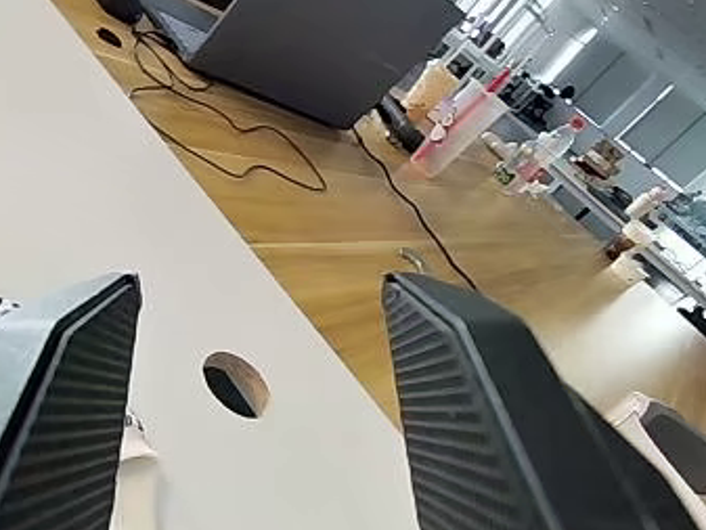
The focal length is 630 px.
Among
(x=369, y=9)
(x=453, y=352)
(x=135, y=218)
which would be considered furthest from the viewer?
(x=369, y=9)

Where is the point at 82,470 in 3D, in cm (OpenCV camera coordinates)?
(-3.2, 2.4, 7.2)

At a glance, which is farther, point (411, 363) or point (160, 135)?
point (160, 135)

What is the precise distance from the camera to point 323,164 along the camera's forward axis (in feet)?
2.568

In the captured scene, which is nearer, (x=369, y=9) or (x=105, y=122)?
(x=105, y=122)

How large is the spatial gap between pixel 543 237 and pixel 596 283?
0.414 ft

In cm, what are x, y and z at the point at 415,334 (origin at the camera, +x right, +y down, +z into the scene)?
(0.8, 0.9, 8.6)

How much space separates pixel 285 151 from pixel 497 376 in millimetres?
681

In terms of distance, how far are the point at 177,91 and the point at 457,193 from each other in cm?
59.0

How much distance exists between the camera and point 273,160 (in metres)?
0.689

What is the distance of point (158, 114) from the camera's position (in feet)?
1.910

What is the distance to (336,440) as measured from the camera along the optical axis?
40.4 cm

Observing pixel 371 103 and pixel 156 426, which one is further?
pixel 371 103

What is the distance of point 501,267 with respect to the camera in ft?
3.131

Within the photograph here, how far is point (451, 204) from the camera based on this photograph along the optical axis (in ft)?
3.384

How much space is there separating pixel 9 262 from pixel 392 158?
2.451 feet

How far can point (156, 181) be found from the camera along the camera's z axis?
0.484 metres

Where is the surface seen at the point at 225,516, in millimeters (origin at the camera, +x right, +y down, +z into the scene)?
(-61, 120, 301)

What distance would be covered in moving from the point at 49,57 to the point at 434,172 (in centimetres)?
66.9

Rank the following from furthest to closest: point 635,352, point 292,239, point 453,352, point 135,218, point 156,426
point 635,352, point 292,239, point 135,218, point 156,426, point 453,352

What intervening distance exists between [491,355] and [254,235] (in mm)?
468

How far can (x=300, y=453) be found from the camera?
37.2cm

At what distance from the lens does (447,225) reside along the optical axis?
36.47 inches
